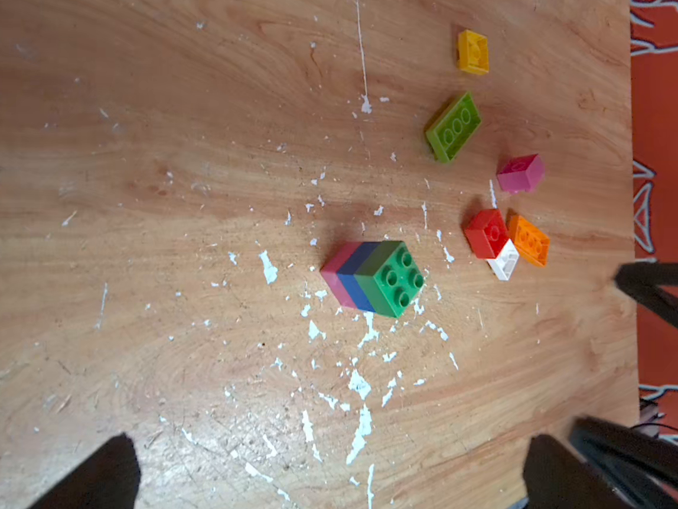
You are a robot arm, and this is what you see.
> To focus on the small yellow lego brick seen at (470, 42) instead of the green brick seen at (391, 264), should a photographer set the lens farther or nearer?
farther
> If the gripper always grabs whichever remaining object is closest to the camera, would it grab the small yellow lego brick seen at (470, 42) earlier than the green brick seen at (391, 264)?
no
